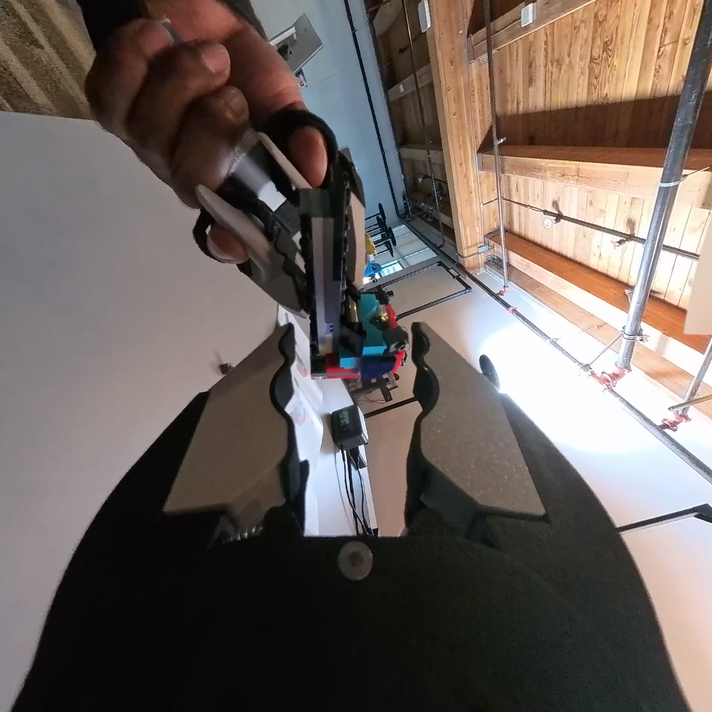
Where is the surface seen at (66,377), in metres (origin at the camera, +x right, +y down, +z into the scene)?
(-0.144, 0.011, 0.148)

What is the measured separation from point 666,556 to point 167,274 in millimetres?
3088

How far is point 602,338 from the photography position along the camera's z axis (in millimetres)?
3232

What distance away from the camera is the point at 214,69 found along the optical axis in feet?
0.434

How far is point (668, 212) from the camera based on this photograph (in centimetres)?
190.2

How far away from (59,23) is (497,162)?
12.264ft

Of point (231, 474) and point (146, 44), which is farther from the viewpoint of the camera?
point (146, 44)

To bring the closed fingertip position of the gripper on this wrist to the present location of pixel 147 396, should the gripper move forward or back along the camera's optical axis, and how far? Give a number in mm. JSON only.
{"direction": "forward", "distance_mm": 39}

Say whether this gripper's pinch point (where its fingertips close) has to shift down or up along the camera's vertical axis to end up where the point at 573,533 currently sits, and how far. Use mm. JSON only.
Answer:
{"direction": "down", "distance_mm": 50}

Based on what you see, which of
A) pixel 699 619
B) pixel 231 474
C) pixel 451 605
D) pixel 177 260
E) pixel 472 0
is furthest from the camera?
pixel 472 0

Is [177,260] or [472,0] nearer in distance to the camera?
[177,260]

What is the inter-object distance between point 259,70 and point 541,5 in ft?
13.070

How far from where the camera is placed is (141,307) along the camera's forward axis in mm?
213

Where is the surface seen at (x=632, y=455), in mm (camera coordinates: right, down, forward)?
(2245, 805, 2423)

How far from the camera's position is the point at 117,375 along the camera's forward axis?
6.93 inches

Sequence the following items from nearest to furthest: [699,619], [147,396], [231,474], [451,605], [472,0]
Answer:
[451,605]
[231,474]
[147,396]
[699,619]
[472,0]

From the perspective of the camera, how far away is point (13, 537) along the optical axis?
0.111 metres

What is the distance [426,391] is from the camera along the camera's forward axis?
10.0 cm

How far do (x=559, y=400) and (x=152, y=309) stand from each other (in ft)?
11.695

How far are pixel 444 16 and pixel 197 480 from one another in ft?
17.640

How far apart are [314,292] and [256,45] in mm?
153

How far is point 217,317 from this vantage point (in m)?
0.312

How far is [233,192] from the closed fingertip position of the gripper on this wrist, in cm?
9.6

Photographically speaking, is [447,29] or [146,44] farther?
[447,29]

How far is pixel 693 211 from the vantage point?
87.93 inches

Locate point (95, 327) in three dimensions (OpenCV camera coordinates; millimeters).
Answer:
(-151, -16, 173)

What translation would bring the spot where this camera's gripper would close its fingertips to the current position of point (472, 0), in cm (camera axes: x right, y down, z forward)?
(134.8, -409.2, 329.5)
